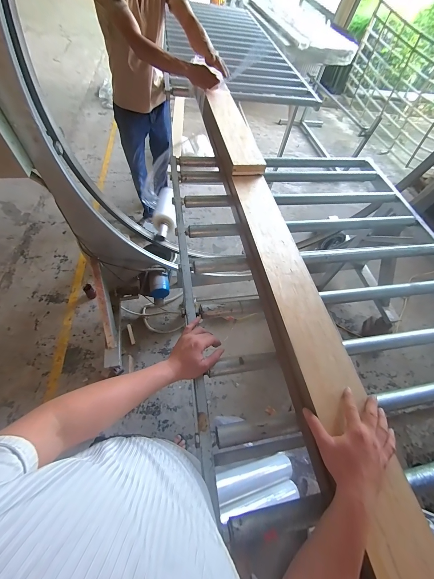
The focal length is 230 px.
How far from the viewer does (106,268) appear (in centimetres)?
119.0

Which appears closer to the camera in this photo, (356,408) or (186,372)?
(356,408)

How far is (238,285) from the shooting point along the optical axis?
1.772 meters

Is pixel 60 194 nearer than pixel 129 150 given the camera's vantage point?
Yes

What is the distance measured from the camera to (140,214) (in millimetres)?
2071

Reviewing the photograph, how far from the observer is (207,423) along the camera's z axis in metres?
0.486

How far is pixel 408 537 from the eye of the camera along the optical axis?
355 mm

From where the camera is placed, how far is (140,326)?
1549 mm

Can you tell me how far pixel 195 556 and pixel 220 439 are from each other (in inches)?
9.66

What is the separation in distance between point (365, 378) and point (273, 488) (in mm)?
936

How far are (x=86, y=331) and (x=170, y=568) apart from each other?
5.208 ft

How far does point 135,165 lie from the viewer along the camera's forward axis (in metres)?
1.669

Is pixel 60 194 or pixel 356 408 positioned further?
pixel 60 194

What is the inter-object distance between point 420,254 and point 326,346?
26.33 inches

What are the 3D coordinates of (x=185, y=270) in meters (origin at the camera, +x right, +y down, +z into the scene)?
(-0.093, -0.056, 0.687)

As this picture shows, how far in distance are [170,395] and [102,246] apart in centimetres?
92.9

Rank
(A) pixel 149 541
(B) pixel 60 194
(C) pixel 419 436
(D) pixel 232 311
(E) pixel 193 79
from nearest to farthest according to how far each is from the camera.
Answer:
(A) pixel 149 541
(D) pixel 232 311
(B) pixel 60 194
(E) pixel 193 79
(C) pixel 419 436

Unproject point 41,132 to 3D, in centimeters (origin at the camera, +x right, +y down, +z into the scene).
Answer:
(-50.9, -45.3, 66.5)

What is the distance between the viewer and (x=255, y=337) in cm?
156.5

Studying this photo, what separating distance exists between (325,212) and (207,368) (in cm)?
256.8

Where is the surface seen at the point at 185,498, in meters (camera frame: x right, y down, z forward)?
(-0.043, 0.282, 0.311)

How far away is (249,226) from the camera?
68.7cm

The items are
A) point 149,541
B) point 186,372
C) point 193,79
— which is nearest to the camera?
point 149,541
